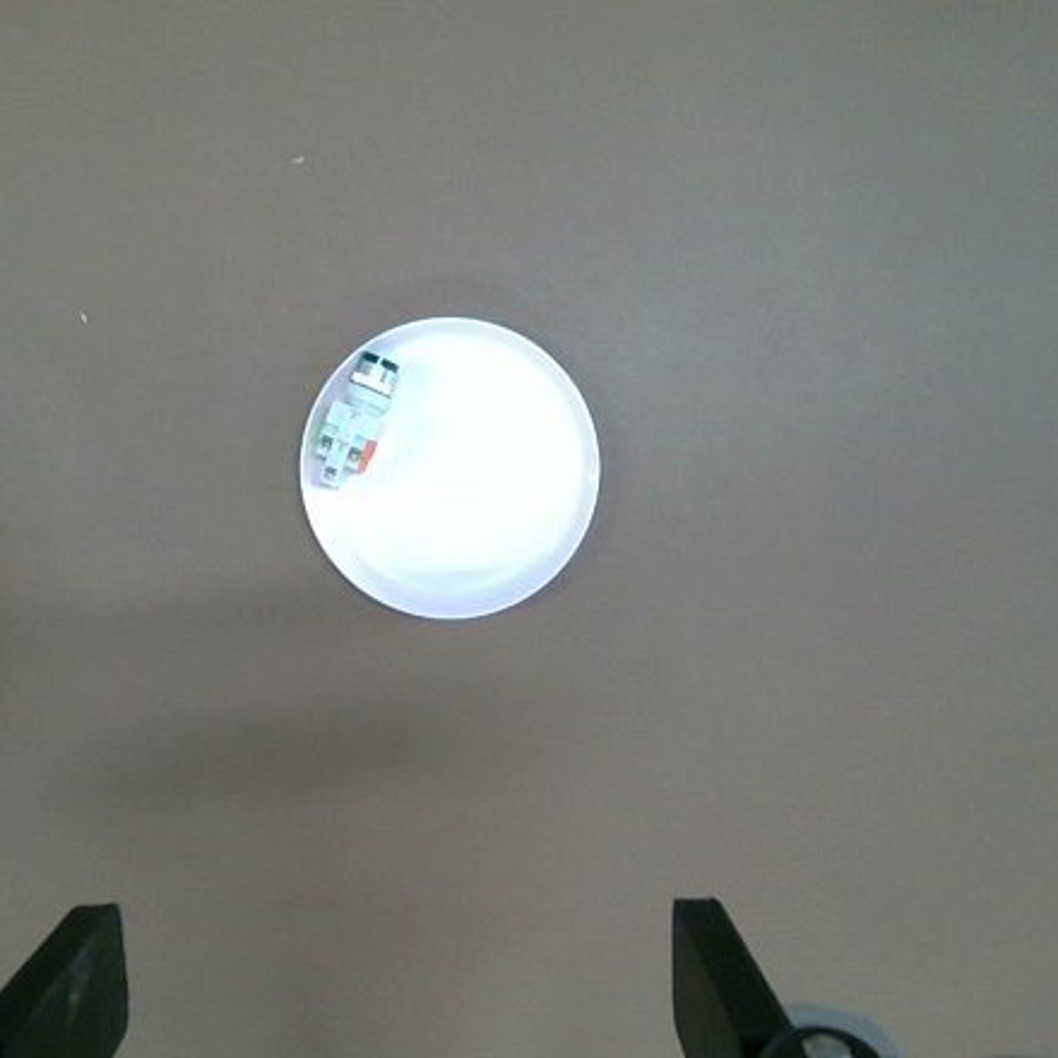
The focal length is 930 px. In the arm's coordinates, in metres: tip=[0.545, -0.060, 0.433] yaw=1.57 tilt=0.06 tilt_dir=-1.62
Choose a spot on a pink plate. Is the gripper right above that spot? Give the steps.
Pink plate: pixel (506, 515)
Where the gripper would land: (474, 599)
Offset right in the image: about 0.021 m
Offset up in the image: about 0.051 m
Image right, in the arm's axes = (cos(yaw), sin(yaw)) = (cos(1.57), sin(1.57)) = (0.001, 1.000)
Image up, in the arm's axes = (-sin(yaw), cos(yaw)) = (-1.000, 0.001)
Move = offset right * image right + offset up * image up = 0.021 * (0.001, 1.000) + 0.051 * (-1.000, 0.001) = (-0.051, 0.021) m
New position = tip + move = (0.545, -0.060) + (-0.051, 0.021) = (0.494, -0.039) m
Distance to move = sqrt((-0.051)^2 + 0.021^2) = 0.055 m
Lined up (within 0.02 m)? 0.055 >= 0.02, so no
